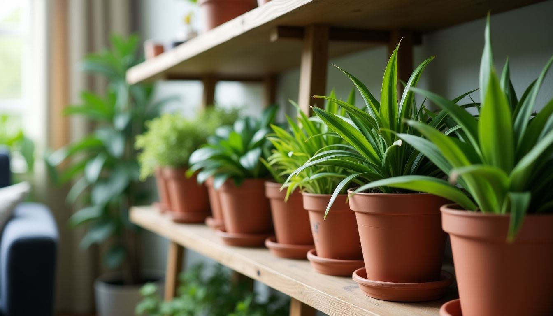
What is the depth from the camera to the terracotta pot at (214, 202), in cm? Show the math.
Edge pixels: (210, 177), (218, 226)
True size parallel to the image plane ≈ 13.4 cm
Size in the image = sqrt((218 - 210)^2 + (226 - 177)^2) = 50 px
Focal length ≈ 540 px
Distance = focal length * true size / size in the image = 540 * 13.4 / 50 = 144.7 cm
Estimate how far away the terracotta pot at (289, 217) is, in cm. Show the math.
Edge pixels: (281, 183), (295, 245)
True size parallel to the image plane ≈ 13.0 cm
Size in the image = sqrt((295 - 281)^2 + (245 - 183)^2) = 64 px
Distance = focal length * true size / size in the image = 540 * 13.0 / 64 = 109.7 cm
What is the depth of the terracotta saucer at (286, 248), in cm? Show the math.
Edge pixels: (264, 243), (307, 253)
True size parallel to the image plane ≈ 9.1 cm
Size in the image = sqrt((307 - 264)^2 + (253 - 243)^2) = 44 px
Distance = focal length * true size / size in the image = 540 * 9.1 / 44 = 111.7 cm
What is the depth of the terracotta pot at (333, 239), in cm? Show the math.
Edge pixels: (329, 194), (336, 276)
True size parallel to the image plane ≈ 14.2 cm
Size in the image = sqrt((336 - 329)^2 + (276 - 194)^2) = 82 px
Distance = focal length * true size / size in the image = 540 * 14.2 / 82 = 93.5 cm
